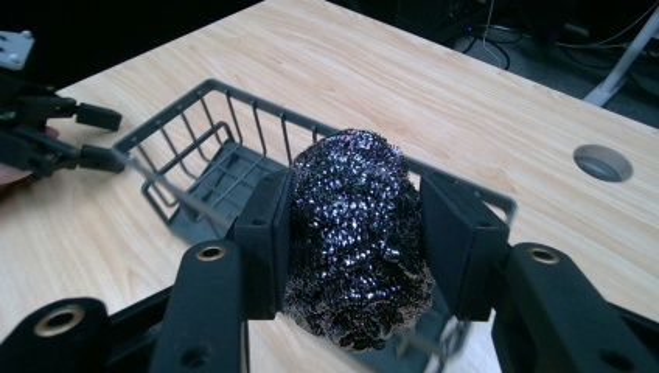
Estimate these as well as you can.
Between the shiny metal scrubber at x=353, y=233 and point x=66, y=154, which is nearer the lens?
The shiny metal scrubber at x=353, y=233
Depth check: is point x=171, y=163 in front of point x=303, y=171 from the camera's point of view? Yes or no?
No
Estimate depth: point x=89, y=64.
670 mm
I want to know how far point x=353, y=198 is from the camera.
94 mm
Is the gap between the camera and point x=358, y=109 smaller than 900 mm? Yes or no?
Yes
Can you tell if point x=647, y=117 is more than 620 mm away from the camera? Yes or no?
Yes
